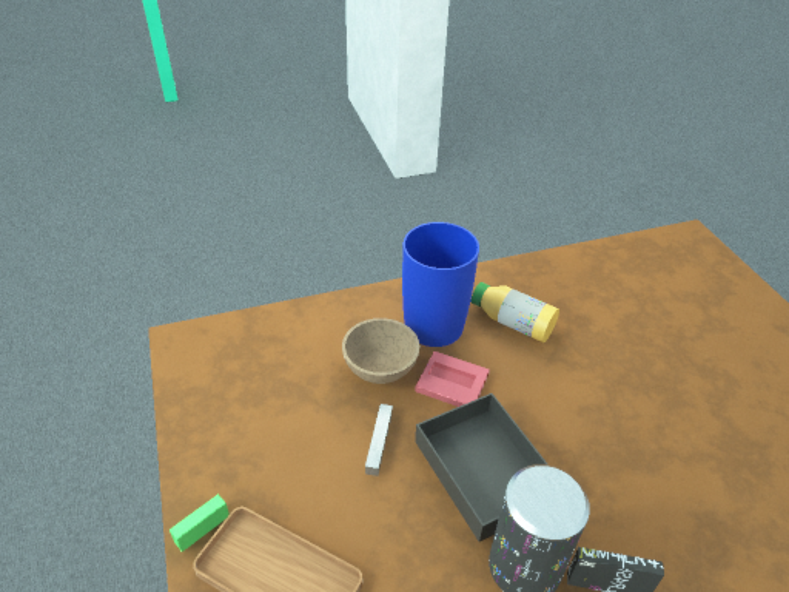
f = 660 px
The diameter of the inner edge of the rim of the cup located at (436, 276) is 0.081 m.
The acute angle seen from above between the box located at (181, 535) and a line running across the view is 45°.
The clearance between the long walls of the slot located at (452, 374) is 0.021 m.
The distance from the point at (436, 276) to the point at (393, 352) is 0.119 m.
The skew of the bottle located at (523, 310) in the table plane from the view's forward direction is 57°.
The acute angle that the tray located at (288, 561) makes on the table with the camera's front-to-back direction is 63°.
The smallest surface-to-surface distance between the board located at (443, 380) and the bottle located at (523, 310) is 0.072 m.
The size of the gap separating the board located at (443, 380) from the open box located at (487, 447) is 0.006 m.
